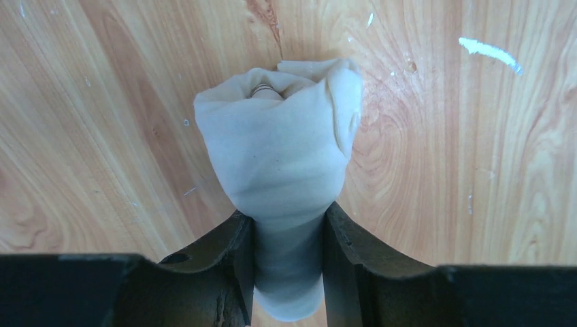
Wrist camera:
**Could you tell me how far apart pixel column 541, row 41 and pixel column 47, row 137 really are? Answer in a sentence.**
I'd say 22.8 centimetres.

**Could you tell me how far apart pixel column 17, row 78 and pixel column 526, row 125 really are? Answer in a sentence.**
I'd say 23.5 centimetres.

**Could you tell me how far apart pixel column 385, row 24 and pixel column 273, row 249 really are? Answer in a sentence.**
I'd say 10.3 centimetres.

